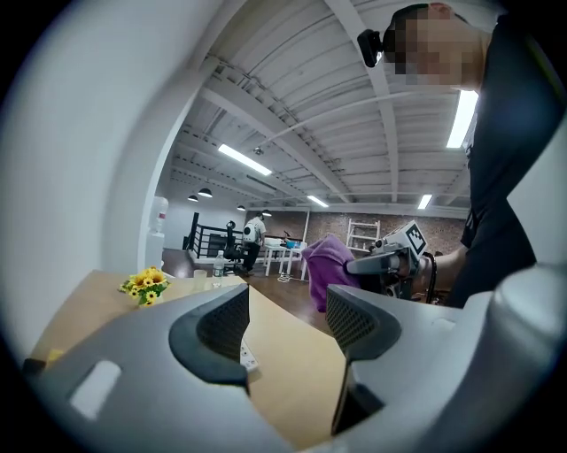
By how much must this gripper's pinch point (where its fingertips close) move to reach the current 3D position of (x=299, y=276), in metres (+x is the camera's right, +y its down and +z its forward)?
(0.426, 1.599, 3.869)

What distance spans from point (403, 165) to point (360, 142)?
1.226 metres

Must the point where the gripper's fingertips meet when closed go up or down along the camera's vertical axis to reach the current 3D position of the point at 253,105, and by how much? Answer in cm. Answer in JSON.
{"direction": "up", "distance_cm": 177.1}

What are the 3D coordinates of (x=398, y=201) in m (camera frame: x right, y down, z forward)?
(4.044, -0.797, 3.916)

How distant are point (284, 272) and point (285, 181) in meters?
3.189

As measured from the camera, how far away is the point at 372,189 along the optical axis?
12.508ft

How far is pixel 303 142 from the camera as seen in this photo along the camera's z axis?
240.8cm

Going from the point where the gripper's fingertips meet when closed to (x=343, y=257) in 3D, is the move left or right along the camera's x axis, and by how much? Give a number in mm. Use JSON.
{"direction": "right", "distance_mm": 93}

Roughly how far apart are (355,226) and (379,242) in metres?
5.232

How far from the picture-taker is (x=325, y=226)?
534.6 cm

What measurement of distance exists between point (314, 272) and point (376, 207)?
537.2 centimetres

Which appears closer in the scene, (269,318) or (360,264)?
(360,264)

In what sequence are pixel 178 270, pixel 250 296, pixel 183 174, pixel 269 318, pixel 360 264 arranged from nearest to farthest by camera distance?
pixel 360 264
pixel 269 318
pixel 250 296
pixel 178 270
pixel 183 174

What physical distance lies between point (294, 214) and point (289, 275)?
2.808m

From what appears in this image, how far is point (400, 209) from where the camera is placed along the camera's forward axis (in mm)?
3835

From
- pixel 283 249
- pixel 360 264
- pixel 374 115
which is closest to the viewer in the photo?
pixel 360 264

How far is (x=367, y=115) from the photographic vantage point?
1469mm

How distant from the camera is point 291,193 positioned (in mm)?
5293

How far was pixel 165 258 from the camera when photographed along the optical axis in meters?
2.652

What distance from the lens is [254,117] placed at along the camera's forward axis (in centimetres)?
159.1

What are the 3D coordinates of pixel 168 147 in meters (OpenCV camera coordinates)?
(-1.254, -0.825, 1.053)

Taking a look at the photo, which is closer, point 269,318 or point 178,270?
point 269,318

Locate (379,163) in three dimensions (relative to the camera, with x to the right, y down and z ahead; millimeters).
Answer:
(2115, -1354, 2481)

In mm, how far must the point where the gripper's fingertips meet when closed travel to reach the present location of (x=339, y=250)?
143

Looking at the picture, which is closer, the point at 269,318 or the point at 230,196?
the point at 269,318

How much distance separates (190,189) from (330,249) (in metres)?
6.660

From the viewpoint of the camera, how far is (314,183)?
4.405 meters
